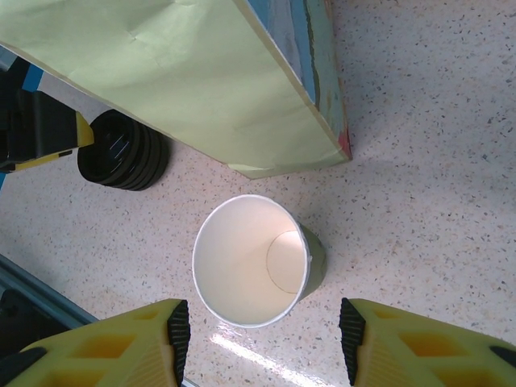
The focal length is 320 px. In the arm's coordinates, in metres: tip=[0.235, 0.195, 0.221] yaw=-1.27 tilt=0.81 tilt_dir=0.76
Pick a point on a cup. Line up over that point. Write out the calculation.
Cup: pixel (259, 262)
Going straight down, the gripper lands at: (364, 288)
Offset right in the image ≈ -0.094 m
Offset up in the image ≈ 0.025 m
Image right, in the arm's axes = (cos(yaw), sin(yaw)) = (cos(-1.27), sin(-1.27)) = (0.296, -0.955)
Image up, in the arm's axes = (-sin(yaw), cos(yaw)) = (0.955, 0.296)
Move = offset right × image right + offset up × image up = -0.094 × (0.296, -0.955) + 0.025 × (0.955, 0.296) = (-0.004, 0.097) m
Goal = tip + move = (0.235, 0.195) + (-0.004, 0.097) = (0.231, 0.292) m
Length of the move = √((-0.004)² + 0.097²) = 0.097 m
Already lined up (within 0.02 m)? 0.097 ≥ 0.02, so no
